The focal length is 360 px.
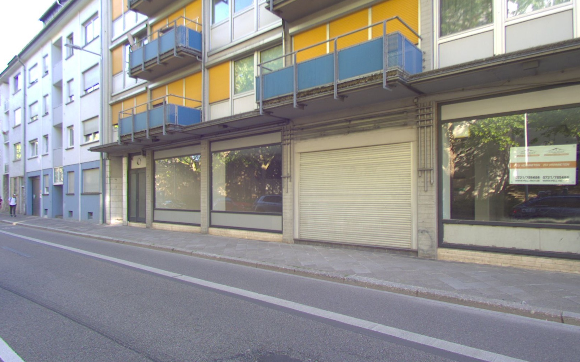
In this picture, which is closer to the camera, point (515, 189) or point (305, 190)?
point (305, 190)

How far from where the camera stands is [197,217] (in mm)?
13474

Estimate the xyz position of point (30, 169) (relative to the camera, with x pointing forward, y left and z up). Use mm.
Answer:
(27355, 20315, 845)

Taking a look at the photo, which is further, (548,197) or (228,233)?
(548,197)

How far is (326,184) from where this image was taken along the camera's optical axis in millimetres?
9802

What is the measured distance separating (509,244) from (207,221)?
9294 millimetres

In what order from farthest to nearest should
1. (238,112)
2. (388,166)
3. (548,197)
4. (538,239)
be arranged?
(548,197) → (238,112) → (388,166) → (538,239)

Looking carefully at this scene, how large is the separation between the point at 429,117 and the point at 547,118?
7.52 ft

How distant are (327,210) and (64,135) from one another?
794 inches

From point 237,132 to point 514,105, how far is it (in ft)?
24.9

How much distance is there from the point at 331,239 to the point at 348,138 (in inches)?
104

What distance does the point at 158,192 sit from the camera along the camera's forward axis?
15.8 meters

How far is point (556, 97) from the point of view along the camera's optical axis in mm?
6733

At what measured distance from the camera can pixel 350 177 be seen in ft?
30.7

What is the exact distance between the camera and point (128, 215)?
16.9 m

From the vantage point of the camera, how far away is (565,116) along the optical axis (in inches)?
292

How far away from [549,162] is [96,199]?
19637 mm

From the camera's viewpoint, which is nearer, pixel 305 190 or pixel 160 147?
pixel 305 190

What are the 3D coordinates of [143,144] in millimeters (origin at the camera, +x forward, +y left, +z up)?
(15055, 6211, 1507)

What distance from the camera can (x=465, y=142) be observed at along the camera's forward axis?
12.4 meters

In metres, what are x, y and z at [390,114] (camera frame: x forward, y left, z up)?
(8.71, -2.38, 1.53)

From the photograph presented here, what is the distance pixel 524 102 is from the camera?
23.1ft

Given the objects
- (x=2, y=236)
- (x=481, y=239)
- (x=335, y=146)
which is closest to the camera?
(x=481, y=239)
